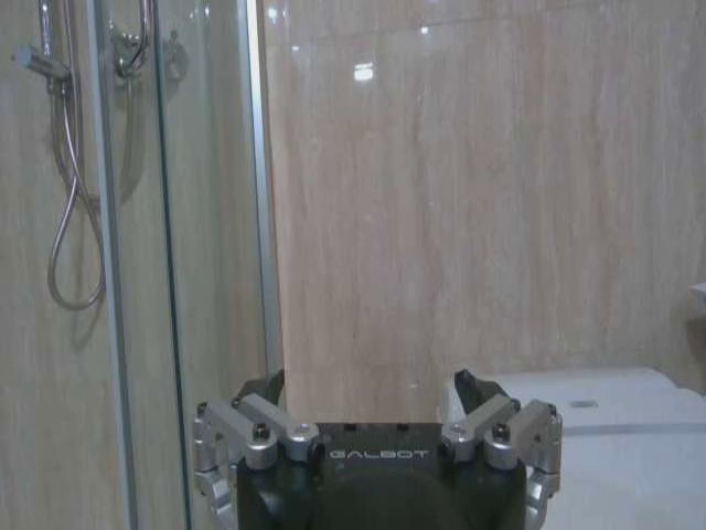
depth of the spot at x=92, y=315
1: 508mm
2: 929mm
2: 929mm
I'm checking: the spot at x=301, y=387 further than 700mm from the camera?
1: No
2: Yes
2: Yes
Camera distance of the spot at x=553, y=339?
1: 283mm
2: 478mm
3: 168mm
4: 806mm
4: 806mm
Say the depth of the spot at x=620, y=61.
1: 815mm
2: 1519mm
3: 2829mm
1: 815mm
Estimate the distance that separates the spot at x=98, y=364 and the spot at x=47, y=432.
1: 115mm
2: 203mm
2: 203mm
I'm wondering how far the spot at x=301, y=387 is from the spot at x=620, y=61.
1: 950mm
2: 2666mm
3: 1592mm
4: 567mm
1: 950mm
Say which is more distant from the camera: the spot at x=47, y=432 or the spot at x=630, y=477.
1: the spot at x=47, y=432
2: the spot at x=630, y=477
1: the spot at x=47, y=432
